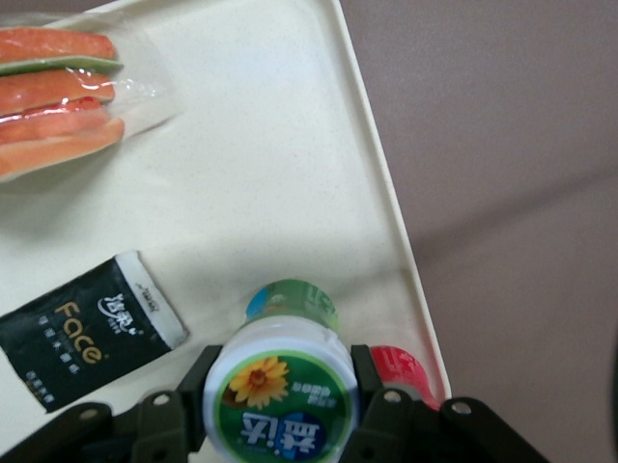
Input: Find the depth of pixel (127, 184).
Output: It's roughly 19.5 centimeters from the lens.
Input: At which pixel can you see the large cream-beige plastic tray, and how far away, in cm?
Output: (291, 174), 19.5 centimeters
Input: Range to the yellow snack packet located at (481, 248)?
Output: No yellow snack packet in view, so I can't say.
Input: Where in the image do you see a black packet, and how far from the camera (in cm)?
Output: (85, 331), 17.6 centimeters
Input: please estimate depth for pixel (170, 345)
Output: About 18.2 centimeters.
